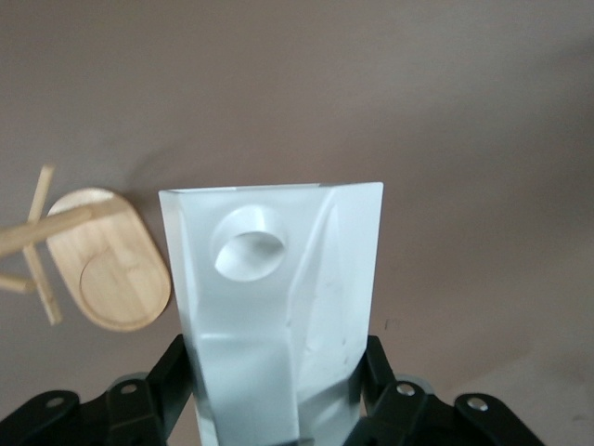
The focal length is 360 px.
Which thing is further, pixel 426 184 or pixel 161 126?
pixel 426 184

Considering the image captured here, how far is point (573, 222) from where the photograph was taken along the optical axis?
610 mm

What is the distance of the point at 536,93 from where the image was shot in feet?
1.83

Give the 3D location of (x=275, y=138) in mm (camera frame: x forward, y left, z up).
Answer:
(526, 36, 129)

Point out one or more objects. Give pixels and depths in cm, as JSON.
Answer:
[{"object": "cup", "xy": [278, 297], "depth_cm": 11.5}]

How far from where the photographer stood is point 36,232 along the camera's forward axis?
374mm

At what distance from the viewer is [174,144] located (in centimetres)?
51.0

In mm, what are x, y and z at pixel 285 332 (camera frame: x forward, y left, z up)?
(117, 5, -34)

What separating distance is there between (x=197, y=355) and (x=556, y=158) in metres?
0.67

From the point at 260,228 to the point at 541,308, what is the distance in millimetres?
701

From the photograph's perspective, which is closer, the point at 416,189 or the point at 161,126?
the point at 161,126

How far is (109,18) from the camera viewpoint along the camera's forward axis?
0.47 m

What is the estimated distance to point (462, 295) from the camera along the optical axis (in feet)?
2.01

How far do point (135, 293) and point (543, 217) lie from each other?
671 millimetres

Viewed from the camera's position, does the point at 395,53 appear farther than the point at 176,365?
Yes

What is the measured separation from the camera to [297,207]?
113mm

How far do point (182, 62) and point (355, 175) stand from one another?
29.2cm

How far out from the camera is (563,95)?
1.850 feet
